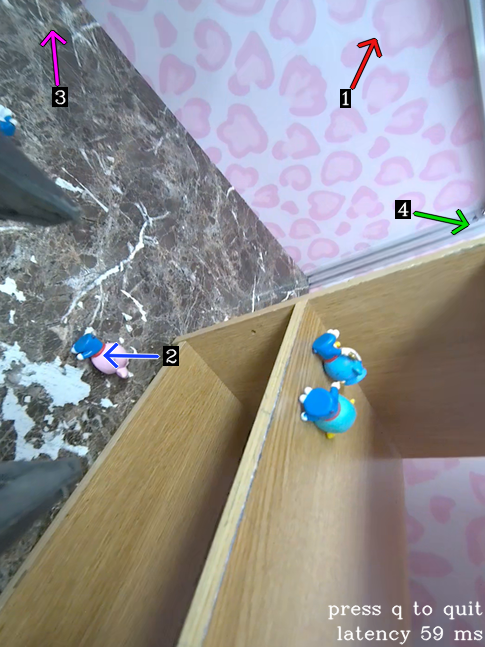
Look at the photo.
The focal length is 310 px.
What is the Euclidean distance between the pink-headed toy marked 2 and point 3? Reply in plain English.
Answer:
The direct distance between the pink-headed toy marked 2 and point 3 works out to 38.9 centimetres.
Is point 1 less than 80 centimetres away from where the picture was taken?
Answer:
yes
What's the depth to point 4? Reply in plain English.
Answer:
In this image, the depth of point 4 is roughly 65.3 centimetres.
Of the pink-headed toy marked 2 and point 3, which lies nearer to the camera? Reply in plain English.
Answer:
Looking at the pink-headed toy marked 2 and point 3, the camera sits closer to the pink-headed toy marked 2.
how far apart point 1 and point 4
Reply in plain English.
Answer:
The vector from point 1 to point 4 has a length of 37.2 centimetres.
